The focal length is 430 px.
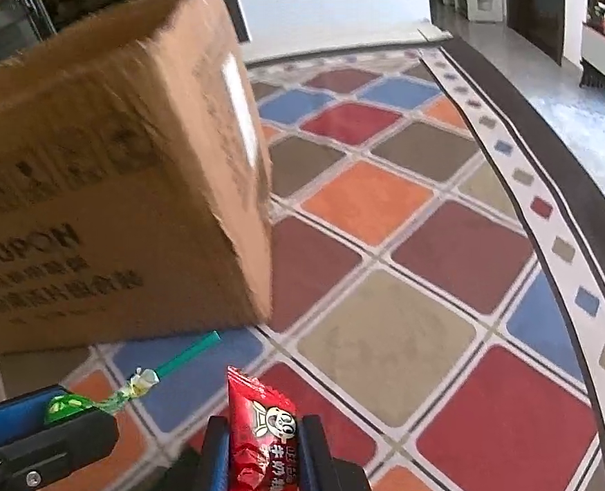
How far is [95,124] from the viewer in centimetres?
12.4

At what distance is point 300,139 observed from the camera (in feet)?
1.135

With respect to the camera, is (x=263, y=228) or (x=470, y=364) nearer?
(x=470, y=364)

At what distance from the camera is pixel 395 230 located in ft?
0.822

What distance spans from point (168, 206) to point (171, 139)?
2.9 cm

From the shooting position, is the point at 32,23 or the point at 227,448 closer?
the point at 227,448

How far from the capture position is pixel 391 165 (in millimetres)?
300

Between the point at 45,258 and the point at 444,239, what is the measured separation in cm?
21.0

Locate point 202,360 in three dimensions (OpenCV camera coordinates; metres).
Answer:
(-0.050, 0.058, 0.207)

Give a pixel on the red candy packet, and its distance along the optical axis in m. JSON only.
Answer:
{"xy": [261, 446], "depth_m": 0.099}

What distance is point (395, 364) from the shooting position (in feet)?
0.617

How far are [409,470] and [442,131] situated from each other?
26.0cm

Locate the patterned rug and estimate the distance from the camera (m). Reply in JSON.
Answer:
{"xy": [500, 439], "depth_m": 0.152}

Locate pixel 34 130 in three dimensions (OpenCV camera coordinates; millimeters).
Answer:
(-89, -43, 121)

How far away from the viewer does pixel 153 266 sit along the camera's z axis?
0.576 ft

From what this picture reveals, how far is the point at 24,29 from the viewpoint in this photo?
4.196 feet

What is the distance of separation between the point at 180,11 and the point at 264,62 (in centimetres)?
41.9

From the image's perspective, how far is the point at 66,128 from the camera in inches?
4.85

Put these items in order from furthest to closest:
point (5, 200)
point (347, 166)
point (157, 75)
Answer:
point (347, 166)
point (5, 200)
point (157, 75)
